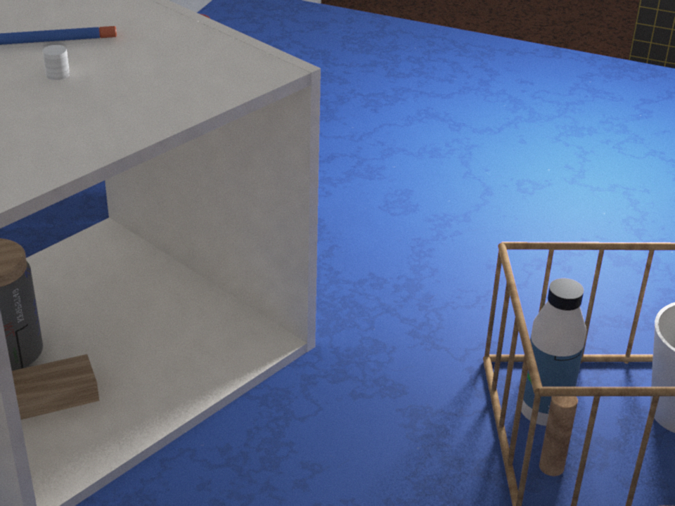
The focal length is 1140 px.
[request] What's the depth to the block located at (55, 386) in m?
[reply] 1.035 meters
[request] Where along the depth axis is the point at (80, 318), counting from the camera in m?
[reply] 1.152 meters
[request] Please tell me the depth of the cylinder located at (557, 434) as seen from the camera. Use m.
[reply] 0.979 meters
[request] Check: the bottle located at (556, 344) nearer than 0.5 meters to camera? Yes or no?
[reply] no
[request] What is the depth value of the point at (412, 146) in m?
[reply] 1.473 meters
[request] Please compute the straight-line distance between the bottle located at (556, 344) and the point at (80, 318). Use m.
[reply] 0.476 meters
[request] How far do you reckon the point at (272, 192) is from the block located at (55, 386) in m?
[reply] 0.266 meters
